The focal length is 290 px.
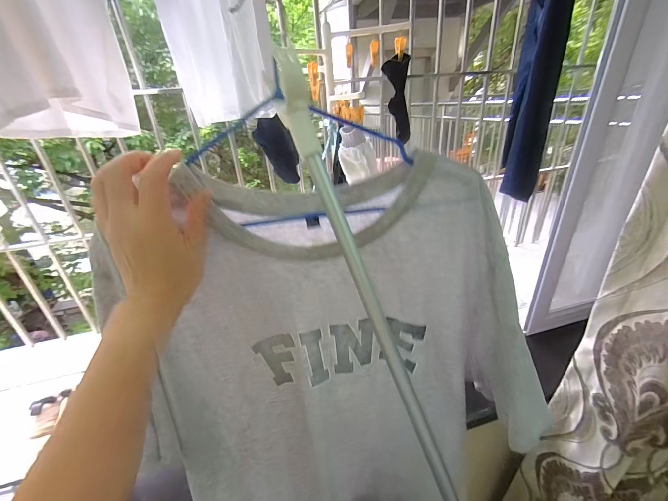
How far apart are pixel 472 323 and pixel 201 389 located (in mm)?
344

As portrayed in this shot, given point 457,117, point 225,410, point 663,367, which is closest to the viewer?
point 225,410

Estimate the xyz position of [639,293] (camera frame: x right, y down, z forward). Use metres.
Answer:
(0.435, 0.061, 0.418)

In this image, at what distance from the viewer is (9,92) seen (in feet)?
1.91

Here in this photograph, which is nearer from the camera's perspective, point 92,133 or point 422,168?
point 422,168

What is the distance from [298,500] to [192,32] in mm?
1041

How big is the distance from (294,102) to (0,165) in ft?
3.96

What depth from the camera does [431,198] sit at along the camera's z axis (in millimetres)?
316

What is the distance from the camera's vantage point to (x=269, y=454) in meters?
0.42

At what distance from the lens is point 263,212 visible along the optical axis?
11.95 inches

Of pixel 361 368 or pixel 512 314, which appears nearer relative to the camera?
pixel 512 314

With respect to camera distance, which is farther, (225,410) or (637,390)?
(637,390)

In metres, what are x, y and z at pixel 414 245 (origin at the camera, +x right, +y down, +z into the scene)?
(0.090, -0.005, 0.327)

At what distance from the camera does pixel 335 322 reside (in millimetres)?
347

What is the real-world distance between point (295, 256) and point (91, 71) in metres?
0.81

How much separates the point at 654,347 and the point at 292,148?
80.8 centimetres

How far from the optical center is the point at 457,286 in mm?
346

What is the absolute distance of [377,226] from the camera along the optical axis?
310 mm

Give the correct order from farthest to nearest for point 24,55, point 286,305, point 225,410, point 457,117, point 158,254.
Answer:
point 457,117, point 24,55, point 225,410, point 286,305, point 158,254

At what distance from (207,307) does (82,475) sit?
0.16 m

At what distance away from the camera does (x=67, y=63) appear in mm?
654

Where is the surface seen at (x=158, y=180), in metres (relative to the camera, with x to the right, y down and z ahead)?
(-0.139, -0.055, 0.232)

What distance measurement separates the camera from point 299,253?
311mm
